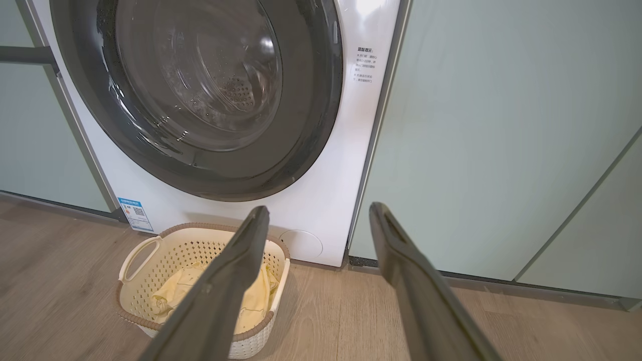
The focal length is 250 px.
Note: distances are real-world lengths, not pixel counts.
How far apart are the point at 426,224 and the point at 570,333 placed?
19.60 inches

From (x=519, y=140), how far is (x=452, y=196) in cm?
14.4

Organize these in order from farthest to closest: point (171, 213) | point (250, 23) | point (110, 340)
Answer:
1. point (171, 213)
2. point (110, 340)
3. point (250, 23)

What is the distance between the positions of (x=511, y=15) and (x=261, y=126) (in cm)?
40.0

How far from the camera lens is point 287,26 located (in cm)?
33.8

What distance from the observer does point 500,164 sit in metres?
0.425

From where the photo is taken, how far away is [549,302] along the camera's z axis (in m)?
0.639

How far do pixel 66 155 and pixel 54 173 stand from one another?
98 millimetres

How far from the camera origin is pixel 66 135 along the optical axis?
0.522m

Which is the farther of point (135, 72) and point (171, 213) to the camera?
point (171, 213)

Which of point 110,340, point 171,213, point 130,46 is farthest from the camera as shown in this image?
point 171,213

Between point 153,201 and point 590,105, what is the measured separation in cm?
88.0

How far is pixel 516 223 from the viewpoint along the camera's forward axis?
0.491 metres

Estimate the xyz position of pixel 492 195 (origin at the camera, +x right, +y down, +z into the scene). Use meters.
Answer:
(0.332, 0.030, 0.462)

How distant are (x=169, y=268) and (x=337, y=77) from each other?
53.6 cm

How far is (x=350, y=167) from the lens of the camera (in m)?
0.465

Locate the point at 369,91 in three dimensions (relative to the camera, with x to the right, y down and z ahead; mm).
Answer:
(80, -137, 382)

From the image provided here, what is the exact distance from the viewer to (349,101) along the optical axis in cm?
39.5

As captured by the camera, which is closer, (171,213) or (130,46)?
(130,46)

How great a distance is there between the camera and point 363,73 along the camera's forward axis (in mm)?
369

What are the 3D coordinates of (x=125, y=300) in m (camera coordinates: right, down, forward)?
(-0.339, 0.212, 0.419)

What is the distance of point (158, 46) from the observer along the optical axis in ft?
1.358

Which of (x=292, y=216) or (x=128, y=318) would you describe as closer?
(x=128, y=318)
